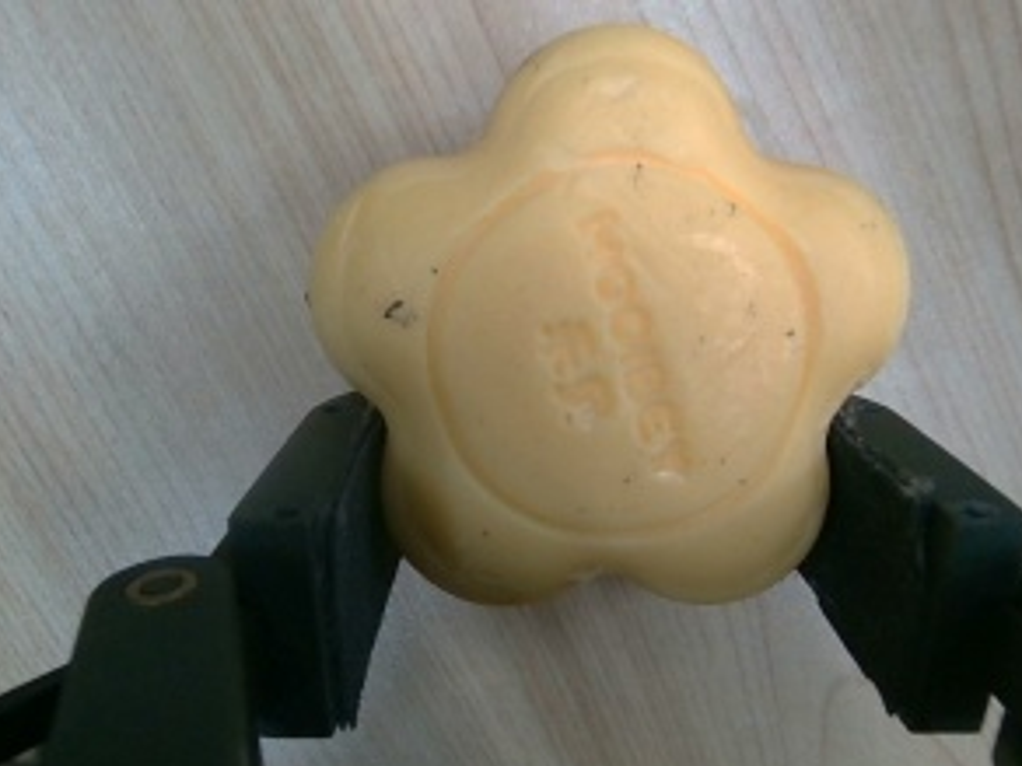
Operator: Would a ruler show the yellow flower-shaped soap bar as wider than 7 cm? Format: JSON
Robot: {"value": false}
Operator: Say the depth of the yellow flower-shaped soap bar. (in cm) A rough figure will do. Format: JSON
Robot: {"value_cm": 7}
